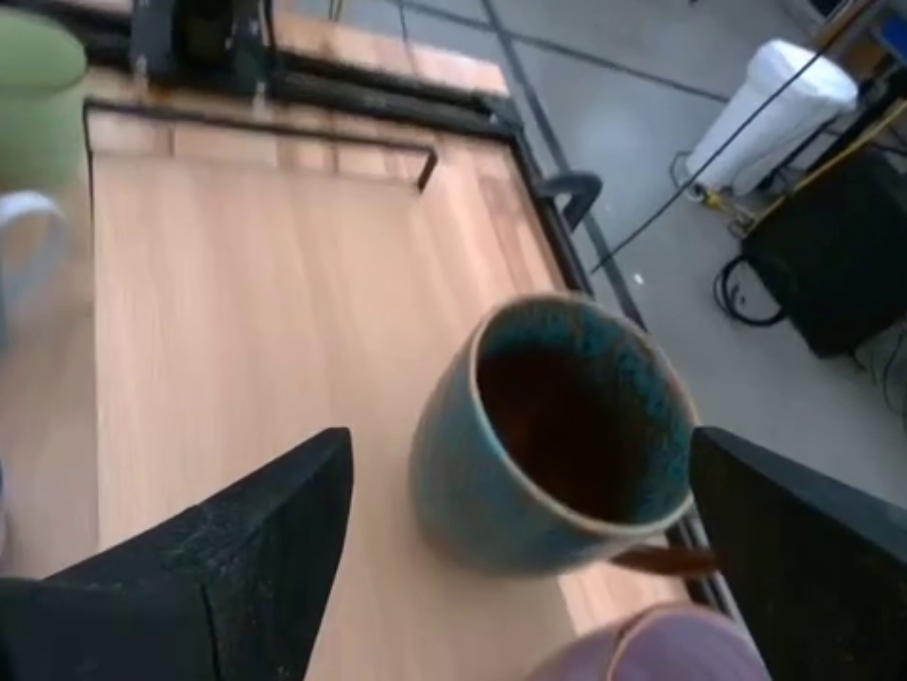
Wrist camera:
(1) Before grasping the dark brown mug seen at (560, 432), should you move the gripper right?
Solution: yes
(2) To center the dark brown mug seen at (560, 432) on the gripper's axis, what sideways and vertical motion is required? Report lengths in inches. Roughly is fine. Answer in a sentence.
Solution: You'd move 1 in right and 3 in down.
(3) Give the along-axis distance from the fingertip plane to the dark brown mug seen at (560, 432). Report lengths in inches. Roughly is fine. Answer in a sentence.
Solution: It's 6 in.
